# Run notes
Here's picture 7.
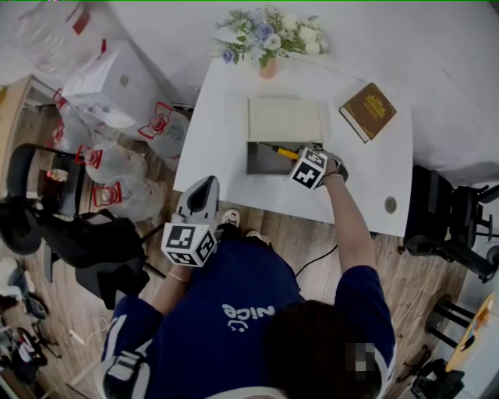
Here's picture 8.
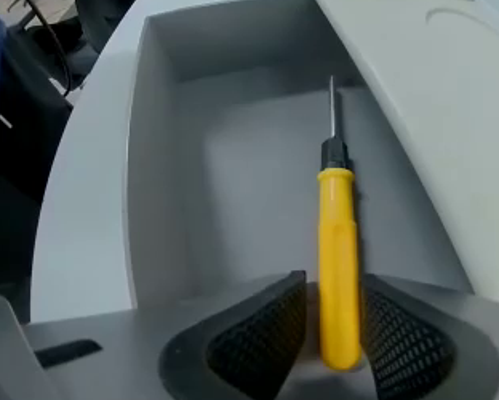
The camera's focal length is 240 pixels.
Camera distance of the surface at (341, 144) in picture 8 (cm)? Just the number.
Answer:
12.6
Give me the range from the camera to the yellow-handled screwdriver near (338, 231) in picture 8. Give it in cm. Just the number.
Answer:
11.5
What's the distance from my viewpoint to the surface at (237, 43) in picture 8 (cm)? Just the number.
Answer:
14.3
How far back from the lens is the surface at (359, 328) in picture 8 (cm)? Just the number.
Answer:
10.6
